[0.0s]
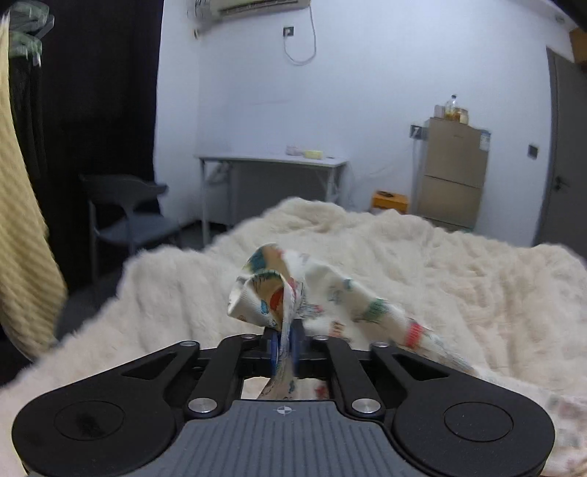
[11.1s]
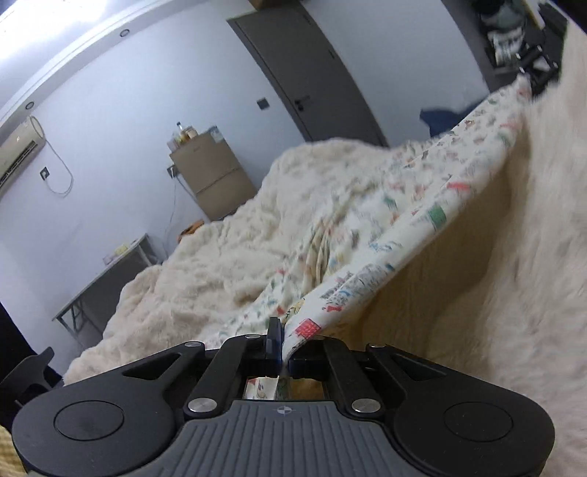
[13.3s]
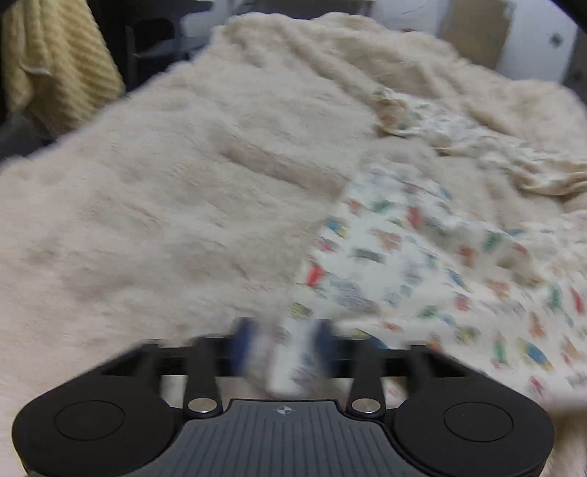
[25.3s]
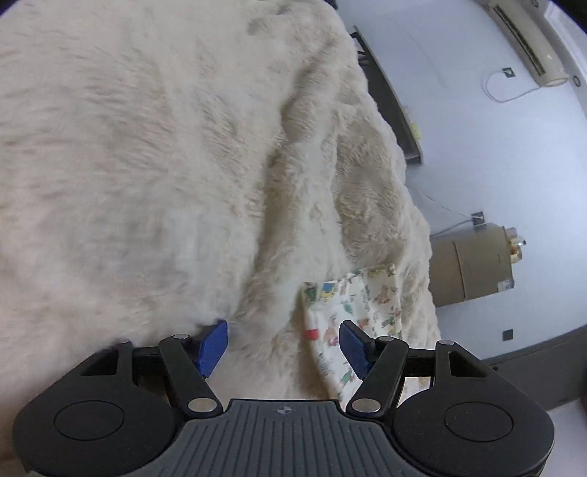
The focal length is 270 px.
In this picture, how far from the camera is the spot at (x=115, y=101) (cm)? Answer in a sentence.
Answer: The estimated depth of the spot at (x=115, y=101) from the camera is 8.4 cm.
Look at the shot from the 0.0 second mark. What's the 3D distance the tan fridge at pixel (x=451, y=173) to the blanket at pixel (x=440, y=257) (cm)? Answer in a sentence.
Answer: Measured in 3D, the distance from the tan fridge at pixel (x=451, y=173) to the blanket at pixel (x=440, y=257) is 75.6 cm.
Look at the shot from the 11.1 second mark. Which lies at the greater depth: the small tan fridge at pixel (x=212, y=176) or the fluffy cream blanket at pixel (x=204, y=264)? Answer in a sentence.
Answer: Given the small tan fridge at pixel (x=212, y=176) and the fluffy cream blanket at pixel (x=204, y=264), the farther one from the lens is the small tan fridge.
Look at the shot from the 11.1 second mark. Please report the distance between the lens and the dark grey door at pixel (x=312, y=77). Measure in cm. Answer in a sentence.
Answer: Relative to the camera, the dark grey door at pixel (x=312, y=77) sits at a depth of 197.3 cm.
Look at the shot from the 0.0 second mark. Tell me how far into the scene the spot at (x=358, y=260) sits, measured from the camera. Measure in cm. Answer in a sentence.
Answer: The distance between the lens and the spot at (x=358, y=260) is 61.6 cm.
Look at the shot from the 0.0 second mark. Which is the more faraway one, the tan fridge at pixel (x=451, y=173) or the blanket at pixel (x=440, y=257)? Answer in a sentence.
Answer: From the camera's viewpoint, the farther of the tan fridge at pixel (x=451, y=173) and the blanket at pixel (x=440, y=257) is the tan fridge.
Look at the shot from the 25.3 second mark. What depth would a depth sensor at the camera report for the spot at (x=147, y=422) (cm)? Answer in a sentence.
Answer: The distance between the lens and the spot at (x=147, y=422) is 5.2 cm.
